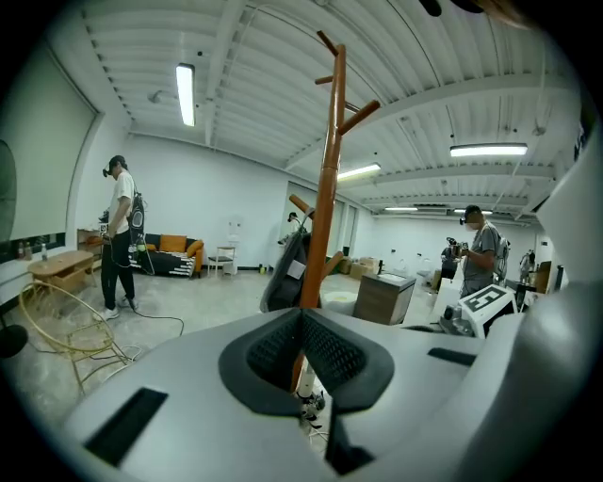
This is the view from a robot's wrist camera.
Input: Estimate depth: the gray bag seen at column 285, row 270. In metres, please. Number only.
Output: 0.29
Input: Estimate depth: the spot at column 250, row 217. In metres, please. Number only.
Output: 4.14
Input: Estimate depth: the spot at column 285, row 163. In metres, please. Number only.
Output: 4.26
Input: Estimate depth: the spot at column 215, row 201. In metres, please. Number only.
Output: 3.55
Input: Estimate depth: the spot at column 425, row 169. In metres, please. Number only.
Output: 2.97
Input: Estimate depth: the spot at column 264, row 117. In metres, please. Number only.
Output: 2.30
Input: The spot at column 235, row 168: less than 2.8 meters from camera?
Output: No
